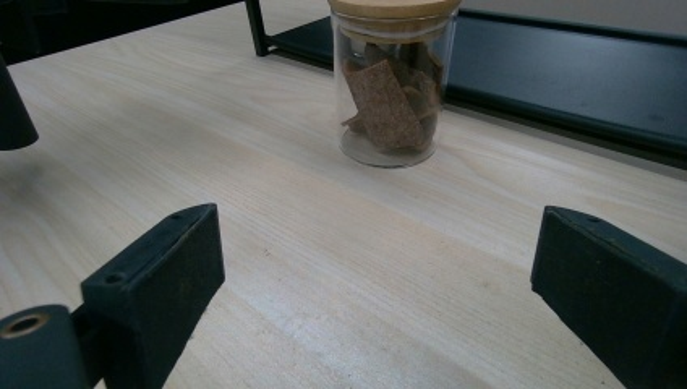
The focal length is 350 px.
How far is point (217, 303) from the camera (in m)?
0.144
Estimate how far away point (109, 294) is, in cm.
5.7
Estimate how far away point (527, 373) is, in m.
0.119
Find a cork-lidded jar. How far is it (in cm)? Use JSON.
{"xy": [392, 33], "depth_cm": 16.2}
